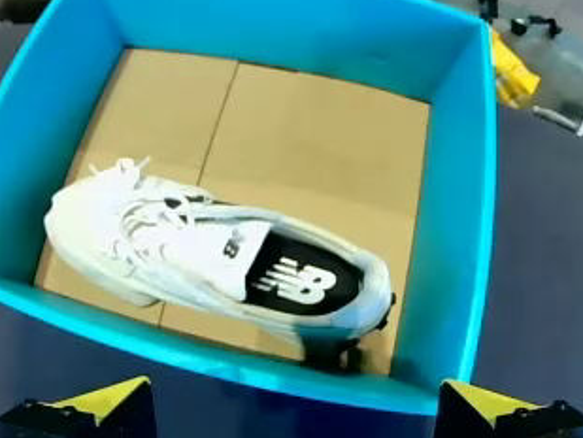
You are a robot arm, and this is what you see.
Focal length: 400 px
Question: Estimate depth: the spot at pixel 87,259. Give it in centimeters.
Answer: 27.9 centimeters

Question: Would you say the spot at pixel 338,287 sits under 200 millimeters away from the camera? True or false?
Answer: False

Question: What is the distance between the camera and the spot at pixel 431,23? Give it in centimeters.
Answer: 29.4 centimeters

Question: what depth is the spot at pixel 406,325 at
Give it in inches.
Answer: 12.6 inches

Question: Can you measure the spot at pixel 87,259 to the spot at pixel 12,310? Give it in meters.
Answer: 0.155 meters

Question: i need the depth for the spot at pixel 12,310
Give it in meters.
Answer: 0.331 meters

